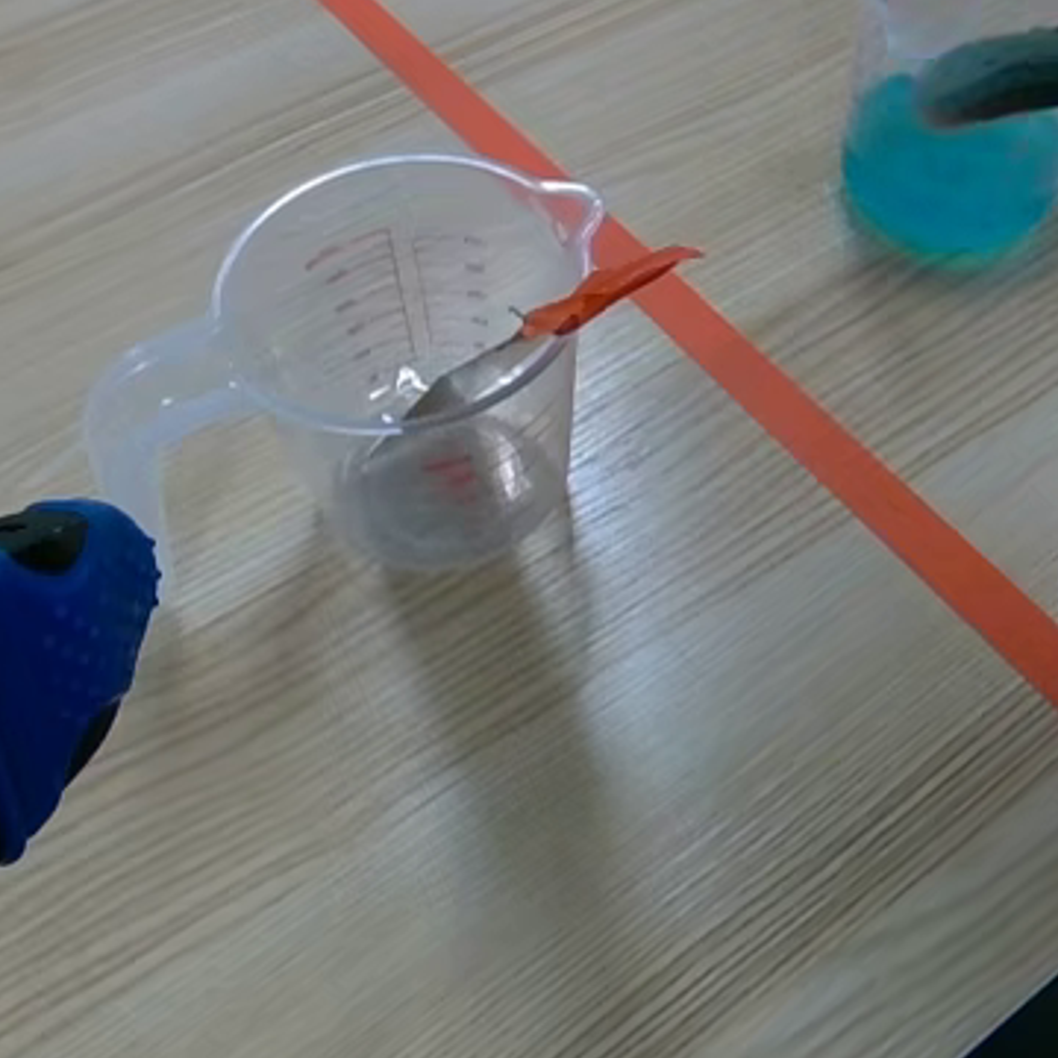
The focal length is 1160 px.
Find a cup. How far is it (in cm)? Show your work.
Pixel: (389, 268)
Edge pixels: (339, 534), (348, 167)
Span in the image = √((348 − 339)² + (534 − 167)²) = 367 px
Real span ≈ 10.0 cm
Distance = focal length × real span / span in the image = 1160 × 10.0 / 367 = 31.6 cm
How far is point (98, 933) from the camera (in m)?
0.281
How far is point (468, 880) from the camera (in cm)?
28.5
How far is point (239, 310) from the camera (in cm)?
29.2
